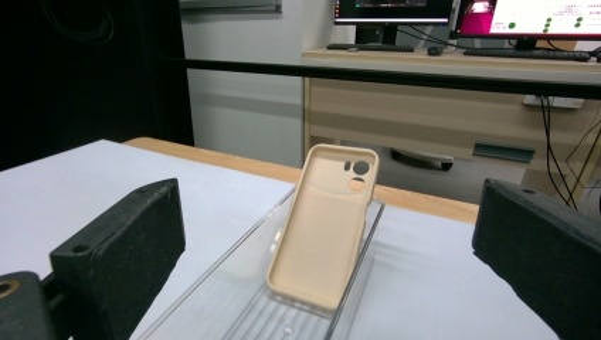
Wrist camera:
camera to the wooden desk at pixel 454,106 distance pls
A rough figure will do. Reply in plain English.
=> Its depth is about 1.29 m.
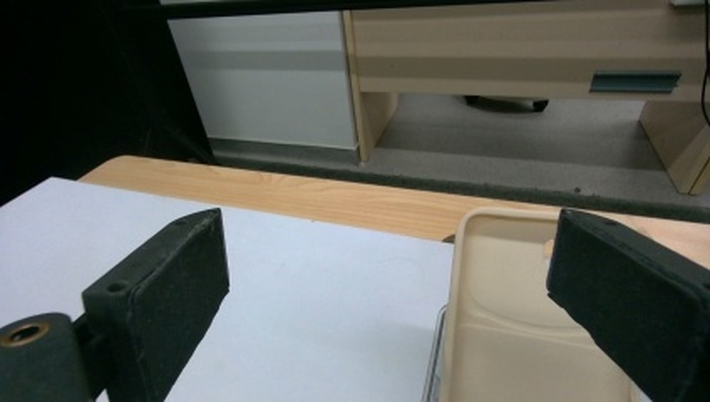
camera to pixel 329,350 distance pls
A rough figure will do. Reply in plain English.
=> Its depth is about 0.25 m.
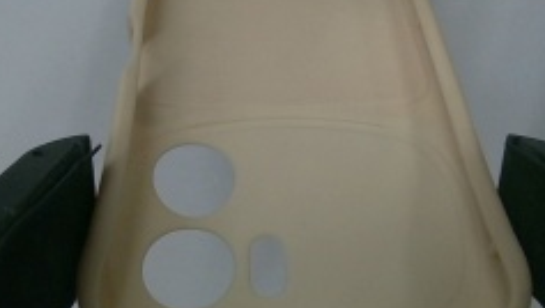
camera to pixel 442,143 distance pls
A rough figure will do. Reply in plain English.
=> Its depth is about 0.10 m.
